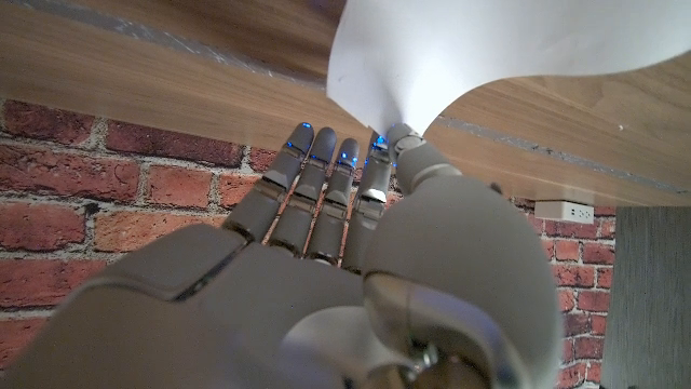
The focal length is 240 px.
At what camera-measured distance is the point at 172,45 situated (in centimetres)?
16.6

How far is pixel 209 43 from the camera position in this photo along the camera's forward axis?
159 millimetres

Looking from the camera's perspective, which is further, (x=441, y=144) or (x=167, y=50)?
(x=441, y=144)

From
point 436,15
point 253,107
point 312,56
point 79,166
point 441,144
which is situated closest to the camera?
point 436,15

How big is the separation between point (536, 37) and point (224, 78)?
0.216 m

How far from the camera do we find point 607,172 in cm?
34.9

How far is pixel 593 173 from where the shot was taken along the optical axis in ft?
1.186

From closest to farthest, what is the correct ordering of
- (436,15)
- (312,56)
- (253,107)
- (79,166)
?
(436,15) → (312,56) → (253,107) → (79,166)

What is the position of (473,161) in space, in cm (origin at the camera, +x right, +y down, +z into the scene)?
(18.7, -5.8, 36.5)

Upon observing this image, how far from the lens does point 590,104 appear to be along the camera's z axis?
0.596 feet

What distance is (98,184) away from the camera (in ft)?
1.150

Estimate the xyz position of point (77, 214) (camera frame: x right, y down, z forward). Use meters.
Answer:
(-0.387, 0.015, 0.341)

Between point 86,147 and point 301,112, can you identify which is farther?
point 86,147

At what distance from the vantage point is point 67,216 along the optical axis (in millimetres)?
337

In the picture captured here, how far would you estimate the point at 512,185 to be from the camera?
518 mm

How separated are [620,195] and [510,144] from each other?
421mm

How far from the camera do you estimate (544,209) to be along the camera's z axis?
2.218 feet

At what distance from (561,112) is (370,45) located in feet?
0.596

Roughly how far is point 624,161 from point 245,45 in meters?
0.431

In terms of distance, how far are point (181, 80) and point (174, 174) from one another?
0.728ft

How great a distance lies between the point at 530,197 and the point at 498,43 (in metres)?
0.653

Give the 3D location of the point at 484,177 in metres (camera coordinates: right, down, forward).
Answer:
(0.263, -0.045, 0.471)
